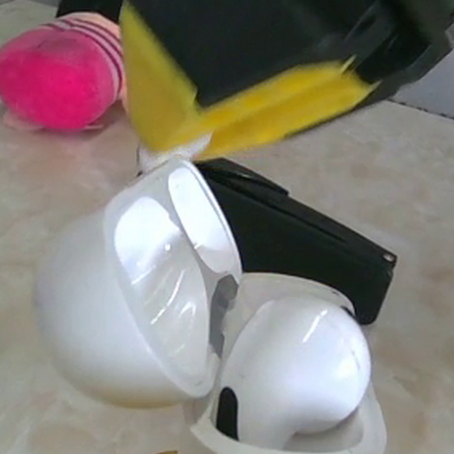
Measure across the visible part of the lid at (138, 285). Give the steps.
Real size ~ 2.1 cm
Opposite edges: (101, 209), (195, 399)
Apparent size = sqrt((195 - 101)**2 + (399 - 209)**2) = 212 px
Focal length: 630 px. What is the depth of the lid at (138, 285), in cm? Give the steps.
Distance = focal length * real size / apparent size = 630 * 2.1 / 212 = 6.2 cm
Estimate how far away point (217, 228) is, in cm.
10.3
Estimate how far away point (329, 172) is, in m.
0.47
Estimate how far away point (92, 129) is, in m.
0.47
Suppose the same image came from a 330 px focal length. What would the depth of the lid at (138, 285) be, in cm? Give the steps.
Distance = focal length * real size / apparent size = 330 * 2.1 / 212 = 3.3 cm
